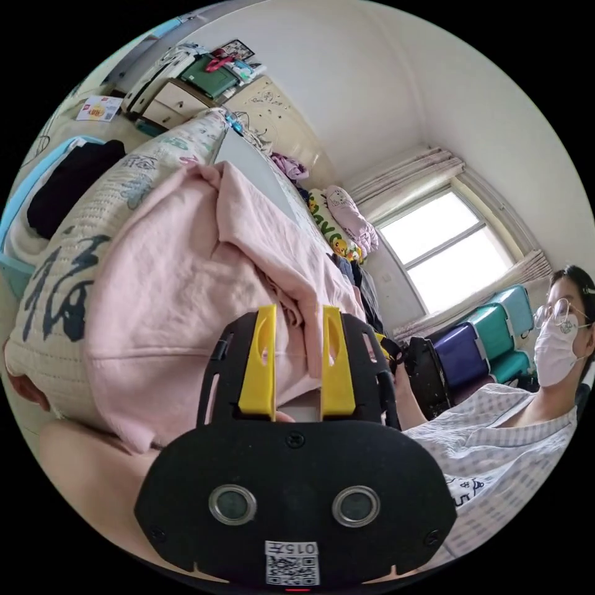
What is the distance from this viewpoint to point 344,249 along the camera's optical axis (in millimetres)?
1582

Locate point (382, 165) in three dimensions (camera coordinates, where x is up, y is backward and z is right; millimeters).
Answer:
(2191, -2057, 1304)

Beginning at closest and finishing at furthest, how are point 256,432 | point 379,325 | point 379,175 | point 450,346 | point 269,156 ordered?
point 256,432 < point 379,325 < point 450,346 < point 269,156 < point 379,175

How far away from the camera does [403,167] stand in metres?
1.824

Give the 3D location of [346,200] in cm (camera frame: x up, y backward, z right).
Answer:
(112.8, -166.7, 51.0)

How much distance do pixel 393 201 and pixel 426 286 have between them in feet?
4.005

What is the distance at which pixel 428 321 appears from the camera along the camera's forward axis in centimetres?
146.1

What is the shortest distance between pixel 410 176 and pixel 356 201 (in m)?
0.923

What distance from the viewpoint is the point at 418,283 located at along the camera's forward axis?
193.2 centimetres

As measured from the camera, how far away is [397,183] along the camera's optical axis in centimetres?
187.4

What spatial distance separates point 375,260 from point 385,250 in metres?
0.180

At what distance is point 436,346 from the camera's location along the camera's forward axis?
1093mm

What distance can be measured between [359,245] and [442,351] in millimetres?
1231

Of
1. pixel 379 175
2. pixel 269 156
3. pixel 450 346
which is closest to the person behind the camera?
pixel 450 346

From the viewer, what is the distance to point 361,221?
4.972 feet

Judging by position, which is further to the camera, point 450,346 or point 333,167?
point 333,167

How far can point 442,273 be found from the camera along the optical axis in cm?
176.3

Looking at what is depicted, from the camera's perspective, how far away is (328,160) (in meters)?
1.994

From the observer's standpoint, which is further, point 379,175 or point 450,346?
point 379,175

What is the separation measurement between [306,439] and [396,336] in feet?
6.179

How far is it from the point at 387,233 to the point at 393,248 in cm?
26.9

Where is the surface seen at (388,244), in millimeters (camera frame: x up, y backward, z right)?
(778, -2039, 1160)

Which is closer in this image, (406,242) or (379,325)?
(379,325)
